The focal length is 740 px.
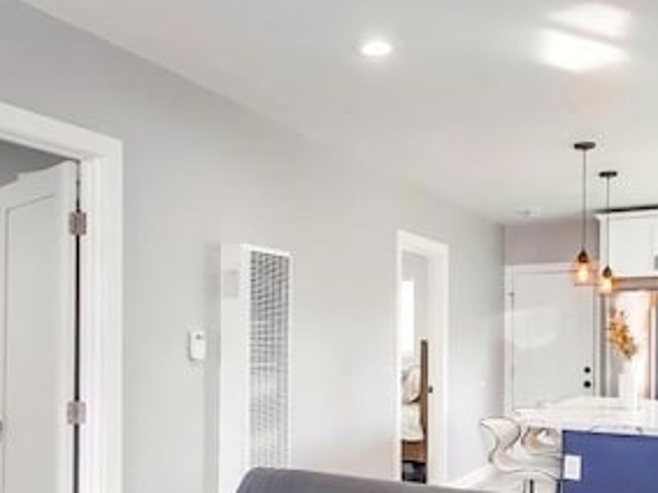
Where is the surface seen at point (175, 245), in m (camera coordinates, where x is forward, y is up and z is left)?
(3.35, 0.00, 0.69)

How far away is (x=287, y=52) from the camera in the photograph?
10.6 feet

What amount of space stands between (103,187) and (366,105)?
1.52 m

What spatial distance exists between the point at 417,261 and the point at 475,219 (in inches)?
25.8

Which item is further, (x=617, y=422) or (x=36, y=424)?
(x=617, y=422)

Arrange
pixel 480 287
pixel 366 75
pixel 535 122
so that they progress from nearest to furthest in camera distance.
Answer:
pixel 366 75
pixel 535 122
pixel 480 287

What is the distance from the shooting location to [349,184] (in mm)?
4914

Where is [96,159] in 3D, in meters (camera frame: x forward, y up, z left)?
(2.99, 0.34, 0.93)

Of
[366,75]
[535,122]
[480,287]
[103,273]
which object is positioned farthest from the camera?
[480,287]

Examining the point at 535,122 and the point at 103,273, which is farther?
the point at 535,122

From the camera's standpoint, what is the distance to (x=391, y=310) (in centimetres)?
531

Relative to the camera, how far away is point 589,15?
2874 mm

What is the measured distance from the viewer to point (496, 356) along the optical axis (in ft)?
24.3

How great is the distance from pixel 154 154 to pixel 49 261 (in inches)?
25.3

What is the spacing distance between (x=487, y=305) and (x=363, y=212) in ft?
8.71

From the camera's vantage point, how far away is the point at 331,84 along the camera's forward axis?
362 centimetres

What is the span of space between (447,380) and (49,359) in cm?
393

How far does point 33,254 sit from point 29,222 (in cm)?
15

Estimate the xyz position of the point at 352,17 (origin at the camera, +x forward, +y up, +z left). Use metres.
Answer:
(2.89, 0.84, -0.08)

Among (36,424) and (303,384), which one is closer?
(36,424)

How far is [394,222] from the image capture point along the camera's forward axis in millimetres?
5477

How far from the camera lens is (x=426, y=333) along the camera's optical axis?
645cm

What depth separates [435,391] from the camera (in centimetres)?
623
